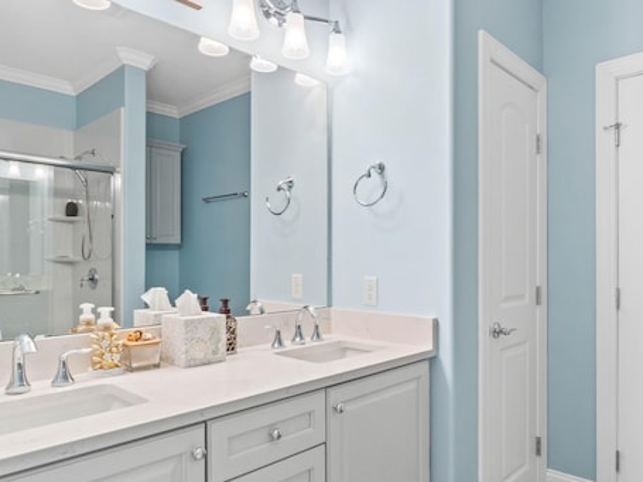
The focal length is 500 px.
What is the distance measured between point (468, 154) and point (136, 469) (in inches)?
60.7

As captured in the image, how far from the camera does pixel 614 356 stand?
86.7 inches

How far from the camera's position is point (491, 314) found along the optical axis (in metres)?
2.06

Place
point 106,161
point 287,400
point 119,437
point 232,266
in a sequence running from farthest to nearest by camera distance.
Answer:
point 232,266 → point 106,161 → point 287,400 → point 119,437

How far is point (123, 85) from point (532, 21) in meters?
1.90

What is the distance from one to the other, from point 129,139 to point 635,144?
2.10 metres

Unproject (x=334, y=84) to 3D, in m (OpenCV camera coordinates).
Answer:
(0.06, -0.72, 2.34)

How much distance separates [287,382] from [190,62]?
122 centimetres

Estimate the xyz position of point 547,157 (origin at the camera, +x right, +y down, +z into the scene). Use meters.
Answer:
(1.14, -0.42, 2.47)

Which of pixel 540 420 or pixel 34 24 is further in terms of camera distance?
pixel 540 420

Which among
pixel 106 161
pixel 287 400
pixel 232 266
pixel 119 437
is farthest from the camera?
pixel 232 266

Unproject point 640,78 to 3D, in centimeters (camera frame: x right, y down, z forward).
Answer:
(143, -73, 218)

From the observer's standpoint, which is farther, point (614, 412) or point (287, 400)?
point (614, 412)

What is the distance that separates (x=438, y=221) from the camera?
1909 millimetres

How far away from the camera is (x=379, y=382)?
1.69 metres

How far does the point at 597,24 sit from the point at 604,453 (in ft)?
6.61

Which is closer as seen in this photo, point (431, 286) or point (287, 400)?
point (287, 400)

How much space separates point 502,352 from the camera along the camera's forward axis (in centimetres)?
214

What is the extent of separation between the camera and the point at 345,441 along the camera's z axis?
1563 mm

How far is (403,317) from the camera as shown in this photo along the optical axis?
2.01m

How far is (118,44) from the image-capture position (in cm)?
172

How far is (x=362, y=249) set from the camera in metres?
2.19

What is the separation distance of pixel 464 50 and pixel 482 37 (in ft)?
0.52
